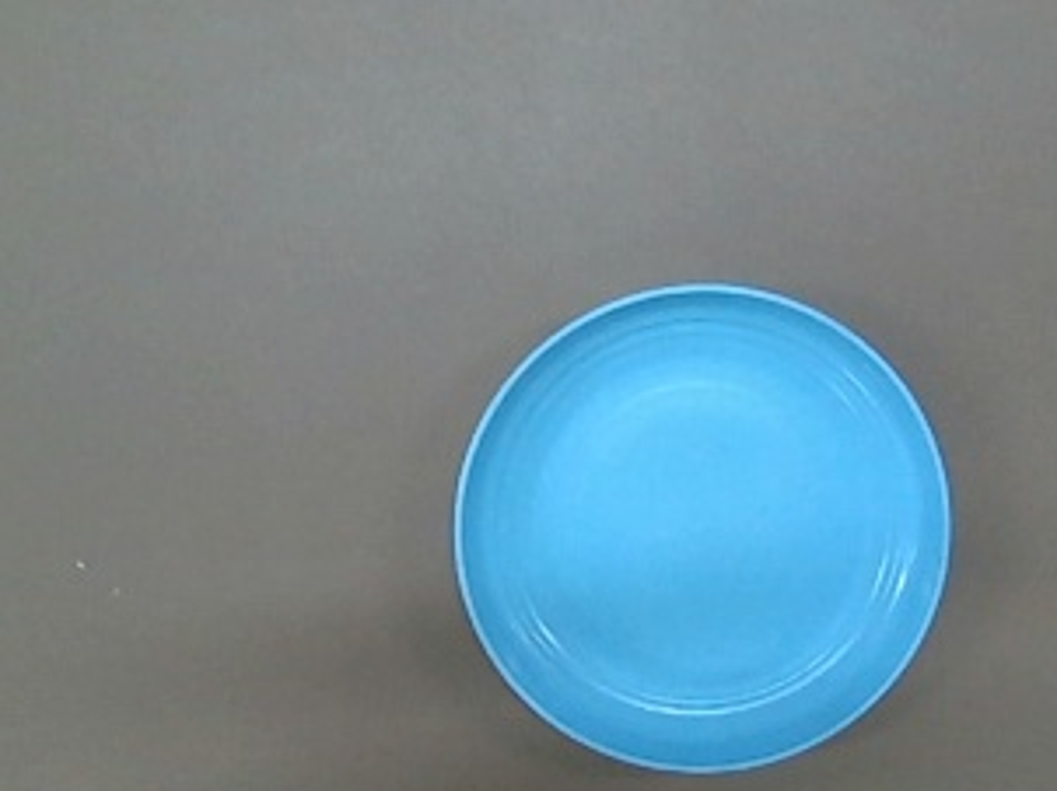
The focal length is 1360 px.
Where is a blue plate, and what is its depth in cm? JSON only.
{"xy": [701, 484], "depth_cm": 55.8}
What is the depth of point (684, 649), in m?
0.565
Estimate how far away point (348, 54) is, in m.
0.538
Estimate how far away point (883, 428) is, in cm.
54.8
